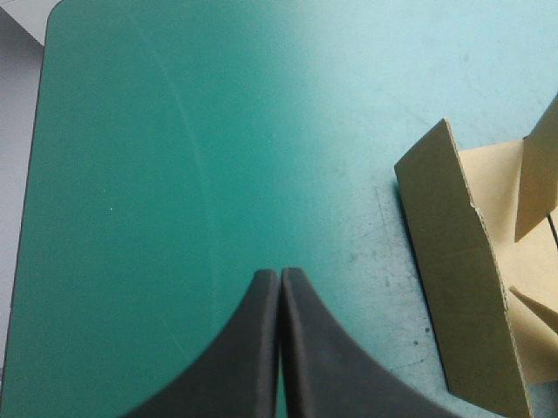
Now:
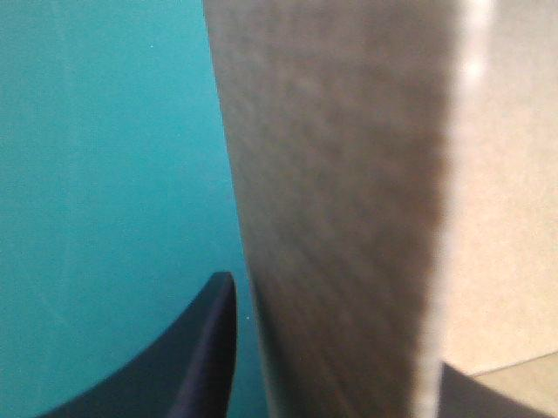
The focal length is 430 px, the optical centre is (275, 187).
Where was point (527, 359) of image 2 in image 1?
out of view
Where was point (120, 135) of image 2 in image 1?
[255, 215]
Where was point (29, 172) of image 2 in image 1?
[179, 253]
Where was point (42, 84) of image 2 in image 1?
[185, 180]
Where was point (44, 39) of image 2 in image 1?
[185, 145]
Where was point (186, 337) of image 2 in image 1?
on the gripper
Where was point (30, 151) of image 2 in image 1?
[179, 234]
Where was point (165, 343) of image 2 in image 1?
on the gripper
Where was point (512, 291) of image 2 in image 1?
out of view
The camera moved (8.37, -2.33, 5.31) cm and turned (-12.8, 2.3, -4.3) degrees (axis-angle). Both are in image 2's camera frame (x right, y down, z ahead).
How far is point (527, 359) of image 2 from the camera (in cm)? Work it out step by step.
In image 1: out of view, so can't triangulate
Depth by eye: about 17.6 cm
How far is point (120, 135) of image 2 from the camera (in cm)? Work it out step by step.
In image 1: (255, 215)
Lens distortion: small
Without the rotation = (255, 215) rotated by (12.8, -2.3, 4.3) degrees = (239, 116)
Shift in x = 239 - 120 = 119 px
Pixels from centre = 239 - 275 = -36 px
Depth = (focal length * move right - pixels from centre * move ahead) / shift = (430 * 8.37 - (-36) * 5.31) / 119 = (3599.1 - (-191.16)) / 119 = 3790.26 / 119 = 31.9 cm
